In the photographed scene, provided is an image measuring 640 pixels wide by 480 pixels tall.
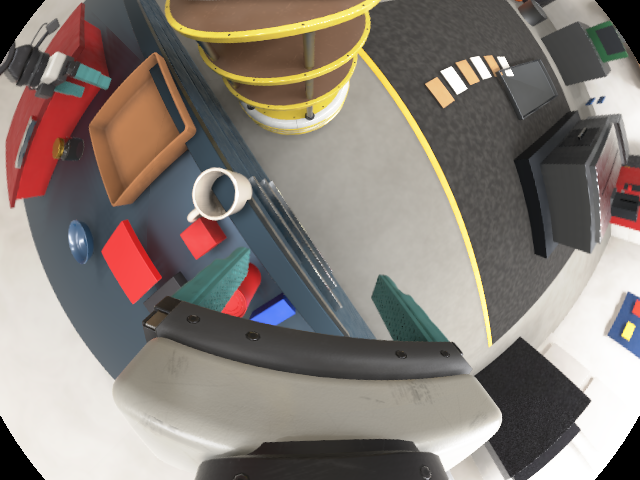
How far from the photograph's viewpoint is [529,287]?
4.837 ft

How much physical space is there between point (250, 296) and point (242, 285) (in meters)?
0.023

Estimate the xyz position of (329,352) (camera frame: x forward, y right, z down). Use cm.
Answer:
(6.3, 0.3, 3.5)

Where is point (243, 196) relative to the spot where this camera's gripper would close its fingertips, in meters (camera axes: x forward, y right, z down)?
(0.109, -0.102, -0.091)

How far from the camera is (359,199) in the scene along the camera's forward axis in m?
1.245

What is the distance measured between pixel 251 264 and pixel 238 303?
0.095 meters

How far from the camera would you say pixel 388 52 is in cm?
101.7

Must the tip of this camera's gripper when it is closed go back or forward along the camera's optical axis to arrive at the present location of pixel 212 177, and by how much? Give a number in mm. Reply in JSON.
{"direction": "forward", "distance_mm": 106}

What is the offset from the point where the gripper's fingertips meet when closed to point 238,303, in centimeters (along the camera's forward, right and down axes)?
(9.8, -10.7, 5.8)

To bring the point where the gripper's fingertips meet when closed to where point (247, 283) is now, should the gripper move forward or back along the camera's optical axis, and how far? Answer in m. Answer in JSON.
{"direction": "forward", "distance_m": 0.124}

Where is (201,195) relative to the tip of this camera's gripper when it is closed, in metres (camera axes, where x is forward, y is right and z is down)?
(0.099, -0.166, -0.094)

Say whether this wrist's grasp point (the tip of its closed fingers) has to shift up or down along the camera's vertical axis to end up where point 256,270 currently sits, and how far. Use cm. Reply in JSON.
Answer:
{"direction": "down", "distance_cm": 2.2}

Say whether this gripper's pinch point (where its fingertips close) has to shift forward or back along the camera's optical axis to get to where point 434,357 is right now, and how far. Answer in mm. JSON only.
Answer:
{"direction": "back", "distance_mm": 118}

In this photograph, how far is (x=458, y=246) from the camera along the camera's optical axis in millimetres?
1339

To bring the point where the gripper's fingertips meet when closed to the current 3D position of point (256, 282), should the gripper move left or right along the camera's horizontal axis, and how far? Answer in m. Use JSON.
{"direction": "left", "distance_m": 0.098}

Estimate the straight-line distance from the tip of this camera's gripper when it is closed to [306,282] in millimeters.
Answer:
187

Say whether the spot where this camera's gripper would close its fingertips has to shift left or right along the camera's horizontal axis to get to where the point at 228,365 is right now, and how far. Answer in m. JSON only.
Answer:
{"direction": "left", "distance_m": 0.018}

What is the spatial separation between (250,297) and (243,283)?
0.024 meters

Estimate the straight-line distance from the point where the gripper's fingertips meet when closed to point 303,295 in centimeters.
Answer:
18.3

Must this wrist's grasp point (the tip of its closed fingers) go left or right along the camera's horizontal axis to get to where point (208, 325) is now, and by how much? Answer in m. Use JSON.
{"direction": "left", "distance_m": 0.030}
